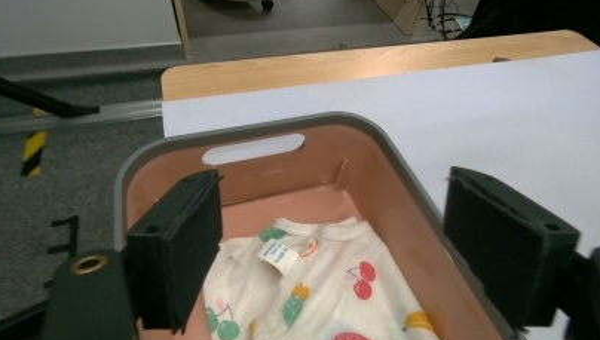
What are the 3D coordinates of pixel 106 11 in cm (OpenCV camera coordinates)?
(-70.4, -57.8, 116.1)

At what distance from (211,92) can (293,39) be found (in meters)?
1.275

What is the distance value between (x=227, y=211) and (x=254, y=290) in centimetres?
8.1

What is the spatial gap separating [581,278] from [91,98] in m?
1.461

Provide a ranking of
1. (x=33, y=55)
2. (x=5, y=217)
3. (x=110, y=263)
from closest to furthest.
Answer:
(x=110, y=263) → (x=5, y=217) → (x=33, y=55)

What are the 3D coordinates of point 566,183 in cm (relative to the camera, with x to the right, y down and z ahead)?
(30.3, 1.5, 36.3)

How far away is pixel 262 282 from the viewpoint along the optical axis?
0.237 m

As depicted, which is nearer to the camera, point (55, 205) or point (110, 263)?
point (110, 263)

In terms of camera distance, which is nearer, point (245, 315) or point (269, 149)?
point (245, 315)

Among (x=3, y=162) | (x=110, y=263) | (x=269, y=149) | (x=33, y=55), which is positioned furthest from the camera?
(x=33, y=55)

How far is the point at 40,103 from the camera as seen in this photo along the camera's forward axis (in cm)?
103.1

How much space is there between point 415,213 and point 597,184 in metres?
0.295

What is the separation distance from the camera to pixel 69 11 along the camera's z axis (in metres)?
1.119

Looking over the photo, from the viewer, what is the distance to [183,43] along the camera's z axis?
1.361m

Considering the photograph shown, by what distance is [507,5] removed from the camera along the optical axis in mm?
1308

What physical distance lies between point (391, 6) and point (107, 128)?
5.097ft

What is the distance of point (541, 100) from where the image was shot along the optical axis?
45.6cm

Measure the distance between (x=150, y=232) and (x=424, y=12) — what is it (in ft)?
6.336

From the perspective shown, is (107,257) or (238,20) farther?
(238,20)

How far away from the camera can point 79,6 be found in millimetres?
1119

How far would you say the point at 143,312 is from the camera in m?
0.067

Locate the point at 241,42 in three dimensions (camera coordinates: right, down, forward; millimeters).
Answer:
(-276, -600, 1510)

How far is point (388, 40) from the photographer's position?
1.665 metres
